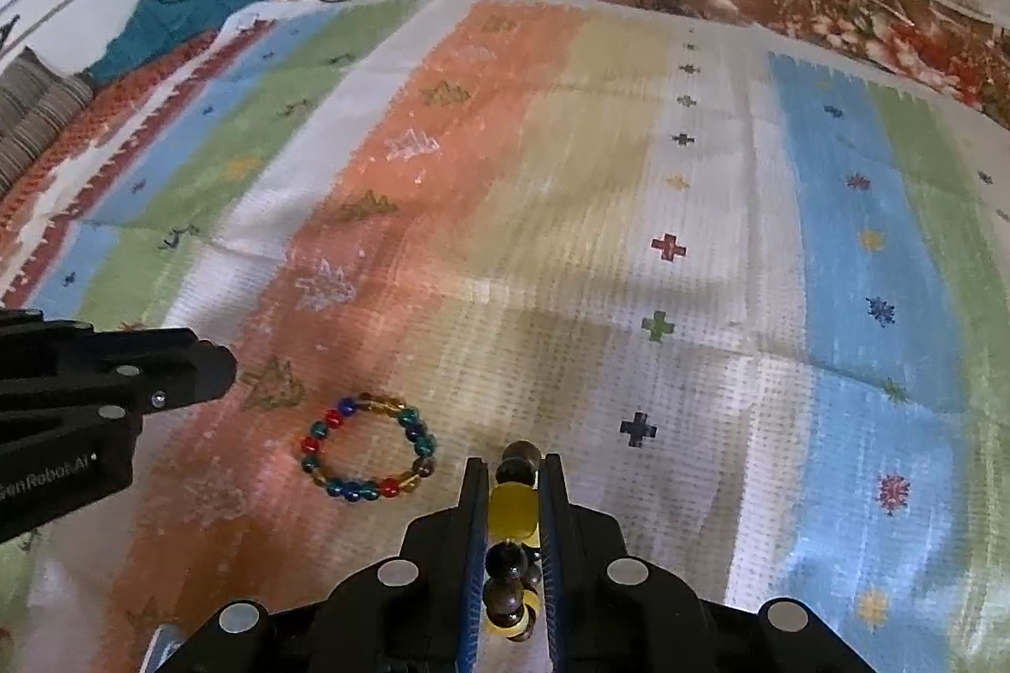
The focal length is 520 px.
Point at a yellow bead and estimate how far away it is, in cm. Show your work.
Position in the image: (514, 506)
Endpoints: (513, 482), (513, 540)
Apparent size = 540 - 482 = 58 px
True size ≈ 1.3 cm
Distance = focal length · true size / apparent size = 520 · 1.3 / 58 = 11.7 cm
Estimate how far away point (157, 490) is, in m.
0.216
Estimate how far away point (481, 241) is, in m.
0.294
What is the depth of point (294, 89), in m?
0.411
